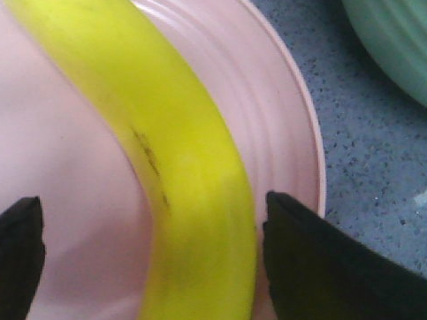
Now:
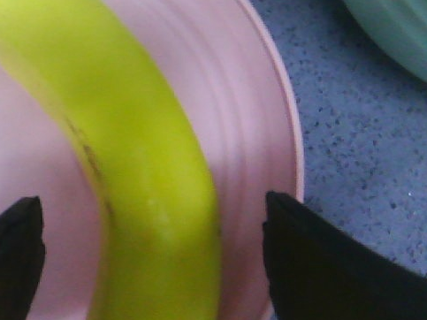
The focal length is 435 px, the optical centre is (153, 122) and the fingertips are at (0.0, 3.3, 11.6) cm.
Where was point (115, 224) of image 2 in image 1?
[171, 216]
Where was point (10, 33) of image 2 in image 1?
[87, 54]
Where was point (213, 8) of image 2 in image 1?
[246, 39]
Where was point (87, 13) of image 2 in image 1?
[149, 40]
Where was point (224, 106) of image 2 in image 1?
[256, 125]
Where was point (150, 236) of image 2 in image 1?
[200, 228]
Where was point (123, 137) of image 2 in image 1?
[179, 141]
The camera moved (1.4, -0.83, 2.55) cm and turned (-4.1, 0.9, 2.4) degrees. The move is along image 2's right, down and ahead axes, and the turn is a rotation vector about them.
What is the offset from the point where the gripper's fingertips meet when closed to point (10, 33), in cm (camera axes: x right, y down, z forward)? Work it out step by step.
In image 1: (87, 54)
Lens distortion: small
Corrected for the turn = (87, 54) rotated by (4.1, -0.9, -2.4) degrees = (76, 25)
Parallax in x = 76 − 10 = 66 px
Pixels from centre = 76 − 153 = -77 px
Depth = (focal length × move right − pixels from centre × move ahead) / parallax = (435 × 1.4 − (-77) × 2.55) / 66 = (609 − (-196.35)) / 66 = 805.35 / 66 = 12.2 cm
Right of the camera = (x − centre x) × depth / focal length = (10 − 153) × 12.2 / 435 = -4.0 cm
Down from the camera = (y − centre y) × depth / focal length = (33 − 122) × 12.2 / 435 = -2.5 cm
From the fingertips = (right, down, depth) − fingertips = (-4.0, -2.5, 12.2) − (0.0, 3.3, 11.6) = (-4.0, -5.8, 0.6) cm
Would the fingertips close on that exact spot? no
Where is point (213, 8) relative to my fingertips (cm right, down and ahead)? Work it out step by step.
In image 1: (246, 39)
Lens distortion: small
Corrected for the turn = (246, 39) rotated by (4.1, -0.9, -2.4) degrees = (236, 3)
Parallax in x = 236 − 213 = 23 px
Pixels from centre = 236 − 153 = 83 px
Depth = (focal length × move right − pixels from centre × move ahead) / parallax = (435 × 1.4 − 83 × 2.55) / 23 = (609 − 211.65) / 23 = 397.35 / 23 = 17.3 cm
Right of the camera = (x − centre x) × depth / focal length = (213 − 153) × 17.3 / 435 = 2.4 cm
Down from the camera = (y − centre y) × depth / focal length = (8 − 122) × 17.3 / 435 = -4.5 cm
From the fingertips = (right, down, depth) − fingertips = (2.4, -4.5, 17.3) − (0.0, 3.3, 11.6) = (2.4, -7.8, 5.7) cm
Would the fingertips close on that exact spot? no
